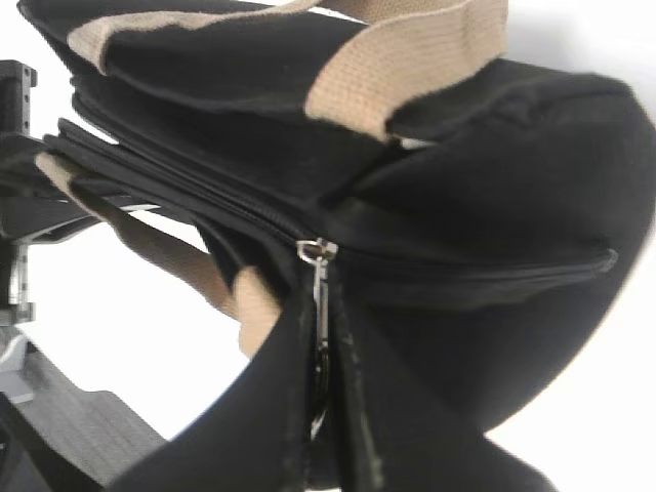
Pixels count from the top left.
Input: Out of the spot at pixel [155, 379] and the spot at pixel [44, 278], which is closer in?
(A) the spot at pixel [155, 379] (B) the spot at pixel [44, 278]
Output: A
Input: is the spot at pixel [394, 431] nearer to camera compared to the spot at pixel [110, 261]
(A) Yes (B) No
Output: A
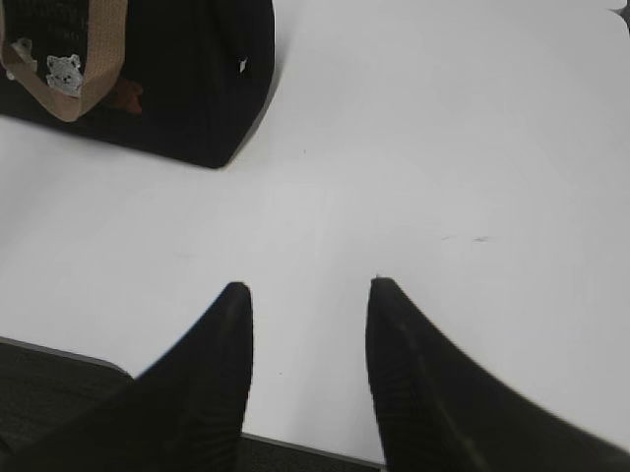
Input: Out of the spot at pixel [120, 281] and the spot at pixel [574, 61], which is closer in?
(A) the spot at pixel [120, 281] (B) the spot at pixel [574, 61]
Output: A
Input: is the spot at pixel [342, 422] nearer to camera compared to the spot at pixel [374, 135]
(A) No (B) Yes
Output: B
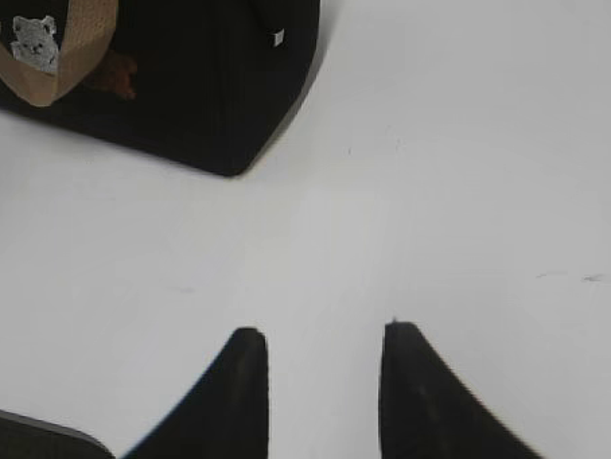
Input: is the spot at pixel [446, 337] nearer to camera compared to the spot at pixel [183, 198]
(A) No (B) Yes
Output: B
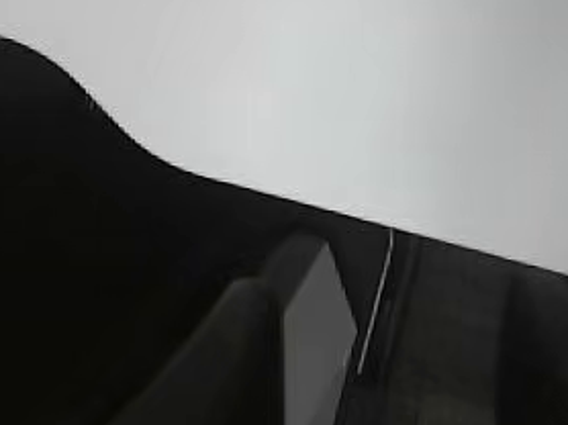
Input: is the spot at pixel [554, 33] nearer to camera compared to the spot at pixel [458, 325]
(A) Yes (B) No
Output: A
